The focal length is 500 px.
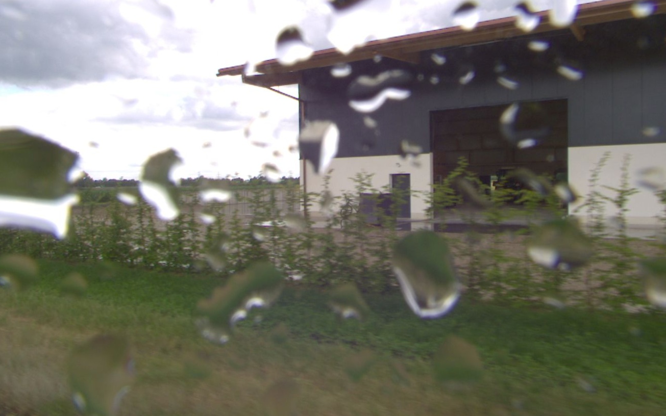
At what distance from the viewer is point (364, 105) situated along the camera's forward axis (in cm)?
2553

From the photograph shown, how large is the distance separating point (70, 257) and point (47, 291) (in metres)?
2.63

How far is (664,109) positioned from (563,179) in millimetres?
14313

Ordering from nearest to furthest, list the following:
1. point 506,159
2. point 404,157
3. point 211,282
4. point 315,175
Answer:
point 211,282 < point 404,157 < point 315,175 < point 506,159

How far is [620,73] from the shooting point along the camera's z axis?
19.9 m

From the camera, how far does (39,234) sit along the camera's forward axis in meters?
12.2

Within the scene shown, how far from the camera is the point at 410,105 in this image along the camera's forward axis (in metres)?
24.4

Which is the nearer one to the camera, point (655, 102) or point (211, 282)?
point (211, 282)

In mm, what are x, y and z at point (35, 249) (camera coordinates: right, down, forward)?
(-7301, 962, 12224)

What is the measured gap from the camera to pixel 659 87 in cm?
1926

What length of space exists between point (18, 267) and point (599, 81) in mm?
20969

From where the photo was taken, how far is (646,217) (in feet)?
64.8

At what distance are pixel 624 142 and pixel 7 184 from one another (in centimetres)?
2145

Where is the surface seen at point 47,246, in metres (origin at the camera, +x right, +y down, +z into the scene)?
(-6.90, 0.89, 12.02)

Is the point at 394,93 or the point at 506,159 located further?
the point at 506,159

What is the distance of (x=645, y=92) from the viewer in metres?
19.5

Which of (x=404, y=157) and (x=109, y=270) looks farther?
(x=404, y=157)

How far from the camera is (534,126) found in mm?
42010

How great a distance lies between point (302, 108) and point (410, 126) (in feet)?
21.0

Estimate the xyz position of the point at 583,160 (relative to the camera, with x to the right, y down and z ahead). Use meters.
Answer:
(10.29, -1.90, 20.70)

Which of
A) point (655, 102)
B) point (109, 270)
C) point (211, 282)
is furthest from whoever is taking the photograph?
point (655, 102)

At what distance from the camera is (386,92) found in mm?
24959

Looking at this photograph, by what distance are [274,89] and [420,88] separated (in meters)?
7.20
